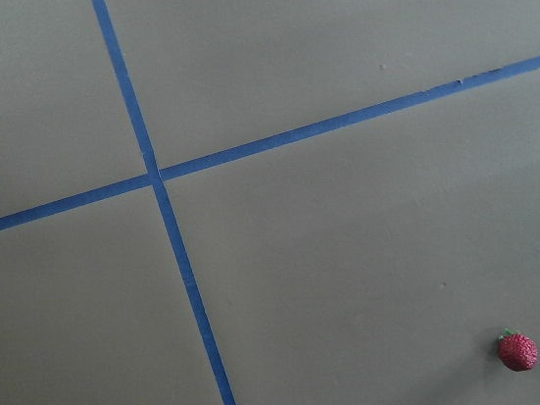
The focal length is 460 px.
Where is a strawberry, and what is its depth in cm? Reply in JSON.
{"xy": [517, 350], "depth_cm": 37.3}
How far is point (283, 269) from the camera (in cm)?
38.4
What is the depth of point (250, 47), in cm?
37.2
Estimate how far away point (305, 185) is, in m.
0.38
